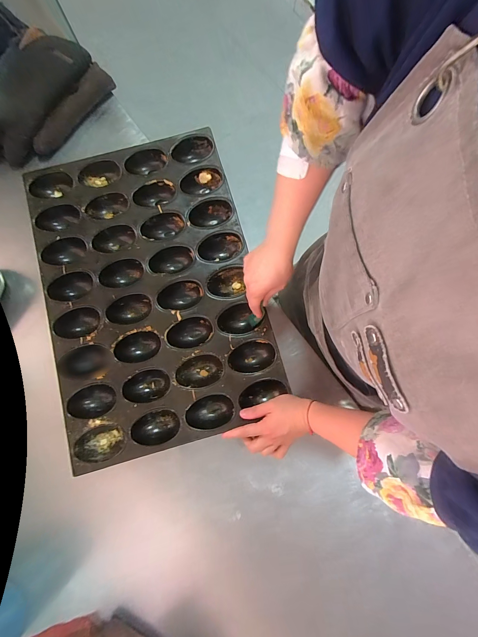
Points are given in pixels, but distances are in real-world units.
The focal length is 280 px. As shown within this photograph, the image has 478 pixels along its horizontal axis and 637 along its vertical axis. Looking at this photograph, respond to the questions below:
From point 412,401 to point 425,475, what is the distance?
0.433 feet

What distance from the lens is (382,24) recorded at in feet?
0.67

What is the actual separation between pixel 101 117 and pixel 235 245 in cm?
41.8

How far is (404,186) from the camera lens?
0.17 meters

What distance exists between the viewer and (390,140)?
18.4 cm

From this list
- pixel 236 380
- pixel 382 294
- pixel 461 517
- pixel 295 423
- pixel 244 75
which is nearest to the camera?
pixel 382 294

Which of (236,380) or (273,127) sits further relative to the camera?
(273,127)

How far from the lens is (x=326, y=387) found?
561mm

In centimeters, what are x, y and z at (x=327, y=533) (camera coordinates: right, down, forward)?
(16.8, 40.7, 52.4)

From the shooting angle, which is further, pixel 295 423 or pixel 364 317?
pixel 295 423

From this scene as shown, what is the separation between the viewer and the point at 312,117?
291 mm

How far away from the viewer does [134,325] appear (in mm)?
521

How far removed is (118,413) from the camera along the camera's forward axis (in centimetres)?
49.1

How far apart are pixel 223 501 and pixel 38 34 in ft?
3.24

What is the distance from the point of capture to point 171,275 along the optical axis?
0.54 m

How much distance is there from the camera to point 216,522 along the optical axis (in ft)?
1.67

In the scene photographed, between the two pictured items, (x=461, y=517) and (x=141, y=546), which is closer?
(x=461, y=517)

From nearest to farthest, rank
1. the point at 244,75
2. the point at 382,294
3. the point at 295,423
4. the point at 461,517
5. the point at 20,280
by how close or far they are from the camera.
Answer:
the point at 382,294 → the point at 461,517 → the point at 295,423 → the point at 20,280 → the point at 244,75

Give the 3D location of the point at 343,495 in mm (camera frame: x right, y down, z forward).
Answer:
(198, 337, 526)

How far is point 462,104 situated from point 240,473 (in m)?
0.56

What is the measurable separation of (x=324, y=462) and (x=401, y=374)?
407mm

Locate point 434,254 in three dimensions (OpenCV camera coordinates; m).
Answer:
(0.103, -0.034, 0.146)

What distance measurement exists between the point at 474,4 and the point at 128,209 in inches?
21.67
